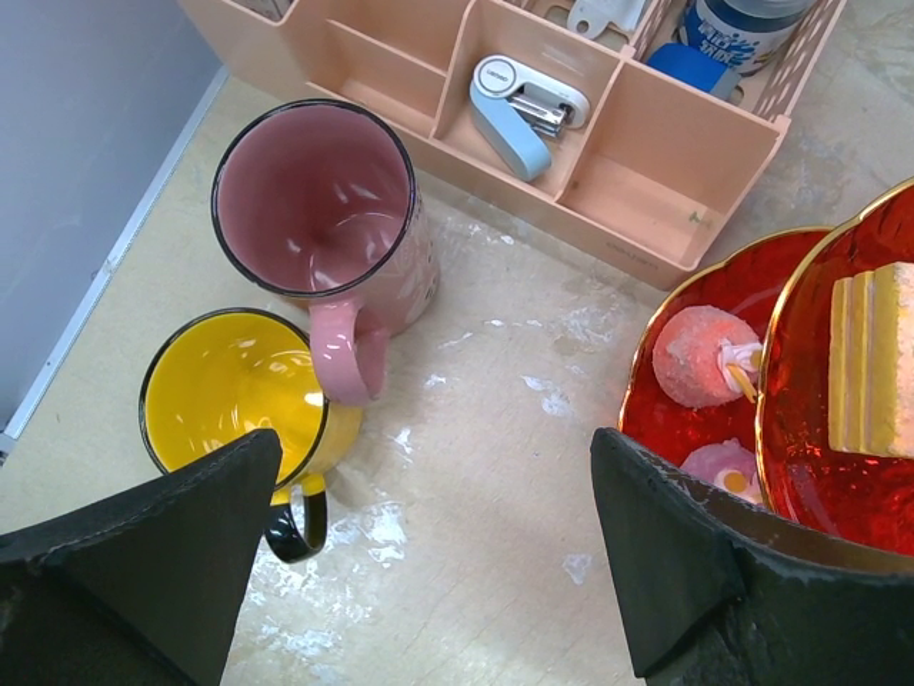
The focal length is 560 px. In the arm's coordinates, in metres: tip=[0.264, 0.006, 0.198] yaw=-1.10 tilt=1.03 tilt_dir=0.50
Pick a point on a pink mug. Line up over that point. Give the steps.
Pink mug: at (319, 217)
Going straight down, the gripper lands at: (463, 450)
Error right in the image ≈ -0.079 m
Error up in the image ≈ 0.129 m
Image right, in the arm's axes = (cos(yaw), sin(yaw)) = (cos(-1.10), sin(-1.10)) = (0.454, -0.891)
Image up, in the arm's axes = (-sin(yaw), cos(yaw)) = (0.891, 0.454)
Move = error right × image right + error up × image up = -0.079 × (0.454, -0.891) + 0.129 × (0.891, 0.454) = (0.079, 0.129) m
Target = tip + move = (0.264, 0.006) + (0.079, 0.129) = (0.343, 0.135) m
Distance to move = √(0.079² + 0.129²) = 0.151 m
Lined up before moving (within 0.02 m)? 0.151 ≥ 0.02, so no
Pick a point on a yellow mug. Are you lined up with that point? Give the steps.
Yellow mug: at (233, 375)
Going straight down, the gripper lands at: (463, 450)
Error right in the image ≈ -0.128 m
Error up in the image ≈ 0.042 m
Image right, in the arm's axes = (cos(yaw), sin(yaw)) = (cos(-1.10), sin(-1.10)) = (0.454, -0.891)
Image up, in the arm's axes = (-sin(yaw), cos(yaw)) = (0.891, 0.454)
Move = error right × image right + error up × image up = -0.128 × (0.454, -0.891) + 0.042 × (0.891, 0.454) = (-0.021, 0.133) m
Target = tip + move = (0.264, 0.006) + (-0.021, 0.133) = (0.243, 0.139) m
Distance to move = √((-0.021)² + 0.133²) = 0.135 m
Lined up (within 0.02 m)? 0.135 ≥ 0.02, so no
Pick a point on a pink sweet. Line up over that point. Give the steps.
Pink sweet: at (693, 336)
Going straight down, the gripper lands at: (463, 450)
Error right in the image ≈ 0.123 m
Error up in the image ≈ 0.058 m
Image right, in the arm's axes = (cos(yaw), sin(yaw)) = (cos(-1.10), sin(-1.10)) = (0.454, -0.891)
Image up, in the arm's axes = (-sin(yaw), cos(yaw)) = (0.891, 0.454)
Move = error right × image right + error up × image up = 0.123 × (0.454, -0.891) + 0.058 × (0.891, 0.454) = (0.108, -0.083) m
Target = tip + move = (0.264, 0.006) + (0.108, -0.083) = (0.372, -0.077) m
Distance to move = √(0.108² + (-0.083)²) = 0.136 m
Lined up before moving (within 0.02 m)? 0.136 ≥ 0.02, so no
